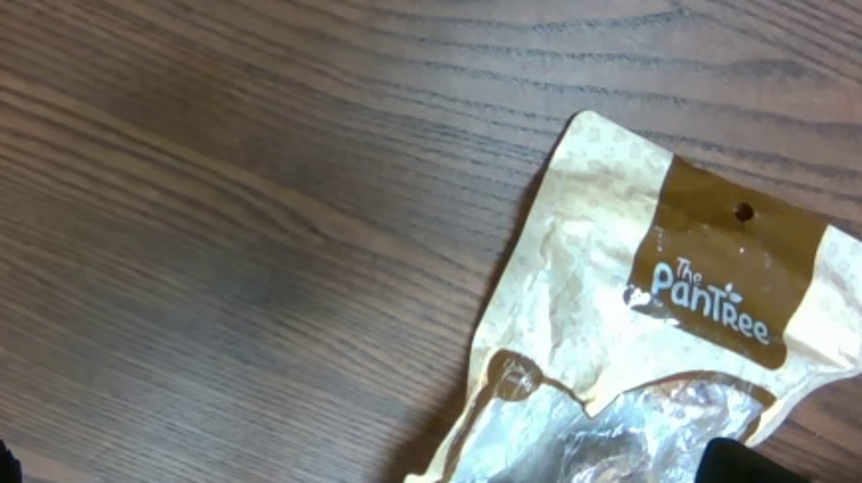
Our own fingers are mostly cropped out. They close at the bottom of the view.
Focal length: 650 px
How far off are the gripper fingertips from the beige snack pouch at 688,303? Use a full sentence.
The beige snack pouch at 688,303 lies roughly 7.8 in from the fingertips.
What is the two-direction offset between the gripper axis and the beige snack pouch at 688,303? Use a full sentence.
The in-plane displacement from the gripper axis to the beige snack pouch at 688,303 amounts to 5.1 in right and 2.1 in down.
